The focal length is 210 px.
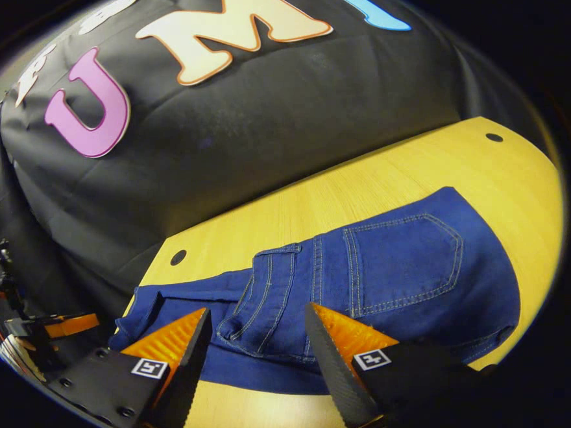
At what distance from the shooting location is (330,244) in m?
0.242

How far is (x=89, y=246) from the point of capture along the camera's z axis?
17.83 inches

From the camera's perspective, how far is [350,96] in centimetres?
36.1

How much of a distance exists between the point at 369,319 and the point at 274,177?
39.2 cm

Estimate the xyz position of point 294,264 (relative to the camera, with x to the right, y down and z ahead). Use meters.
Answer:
(0.012, 0.069, 0.246)

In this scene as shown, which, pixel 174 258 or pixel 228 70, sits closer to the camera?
pixel 228 70

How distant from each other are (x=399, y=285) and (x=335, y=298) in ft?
0.207

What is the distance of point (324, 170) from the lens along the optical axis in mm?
474

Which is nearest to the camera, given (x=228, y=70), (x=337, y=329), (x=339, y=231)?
(x=337, y=329)

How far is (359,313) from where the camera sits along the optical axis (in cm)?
15.7

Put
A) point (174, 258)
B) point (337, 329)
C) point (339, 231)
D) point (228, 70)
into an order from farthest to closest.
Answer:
point (174, 258) > point (228, 70) > point (339, 231) > point (337, 329)

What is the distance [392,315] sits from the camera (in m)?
0.142

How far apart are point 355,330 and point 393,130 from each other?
1.595 feet

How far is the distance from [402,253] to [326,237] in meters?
0.100

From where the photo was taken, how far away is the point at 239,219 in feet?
1.518

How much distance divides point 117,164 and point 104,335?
2.683 ft

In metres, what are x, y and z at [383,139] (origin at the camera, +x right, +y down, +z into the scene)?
(0.239, -0.200, 0.426)

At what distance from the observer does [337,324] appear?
11.0cm

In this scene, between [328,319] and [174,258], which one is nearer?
[328,319]

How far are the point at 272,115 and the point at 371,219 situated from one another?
29.7 centimetres

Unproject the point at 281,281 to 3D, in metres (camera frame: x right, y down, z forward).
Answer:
(-0.003, 0.089, 0.232)

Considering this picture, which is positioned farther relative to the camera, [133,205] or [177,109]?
[133,205]

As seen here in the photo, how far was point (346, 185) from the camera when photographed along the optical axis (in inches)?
15.49
